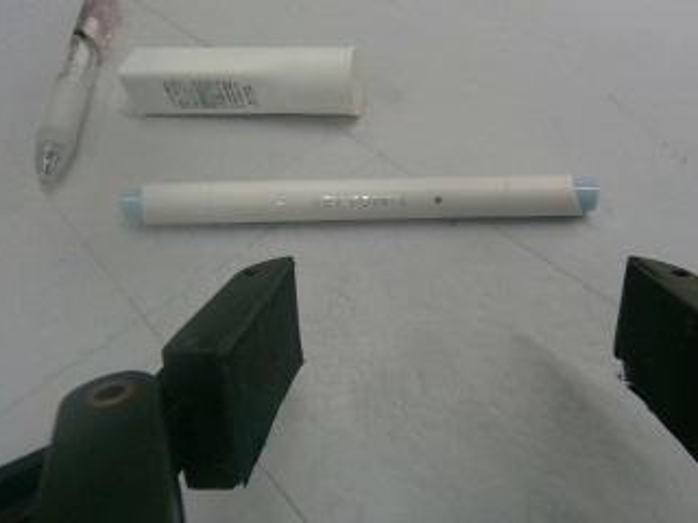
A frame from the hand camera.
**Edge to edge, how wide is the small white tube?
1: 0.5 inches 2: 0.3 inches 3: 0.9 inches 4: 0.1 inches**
3

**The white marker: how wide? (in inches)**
0.5 inches

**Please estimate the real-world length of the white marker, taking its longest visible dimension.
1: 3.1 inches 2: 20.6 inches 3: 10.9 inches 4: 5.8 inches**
4

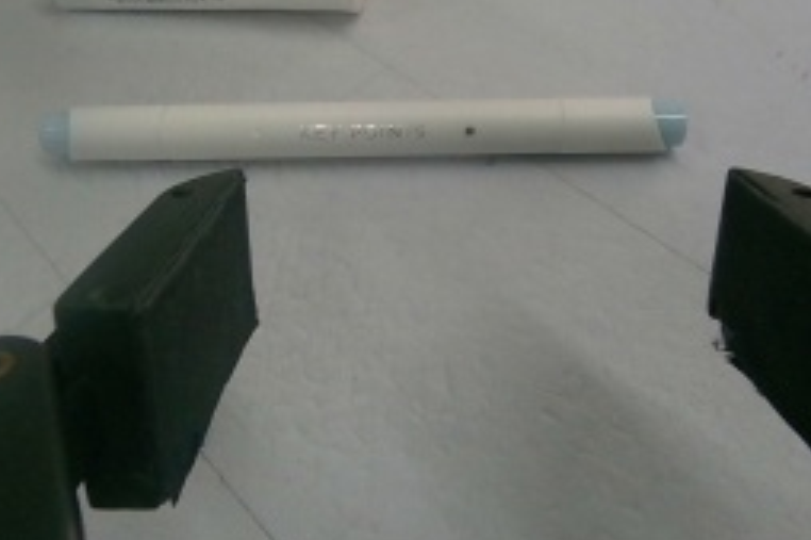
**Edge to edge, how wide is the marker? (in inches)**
0.5 inches

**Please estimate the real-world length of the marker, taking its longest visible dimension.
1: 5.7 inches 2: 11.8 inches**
1

